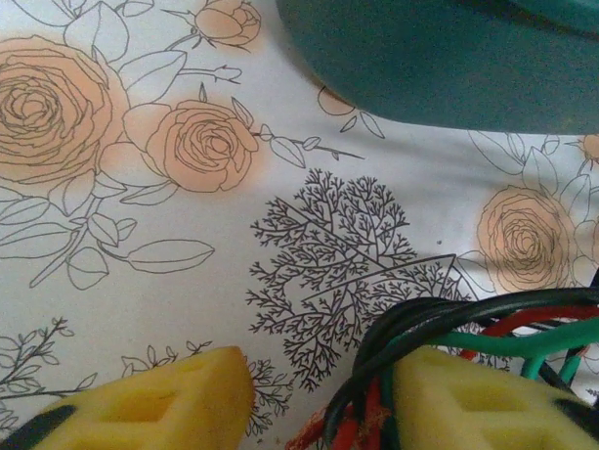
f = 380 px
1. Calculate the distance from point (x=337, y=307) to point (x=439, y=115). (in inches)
2.3 in
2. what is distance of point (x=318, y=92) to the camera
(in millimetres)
114 mm
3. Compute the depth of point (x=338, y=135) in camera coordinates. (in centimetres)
11.3 cm
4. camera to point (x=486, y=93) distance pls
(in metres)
0.087 m
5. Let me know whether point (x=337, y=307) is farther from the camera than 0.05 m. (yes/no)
yes
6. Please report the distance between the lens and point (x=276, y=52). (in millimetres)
113 mm
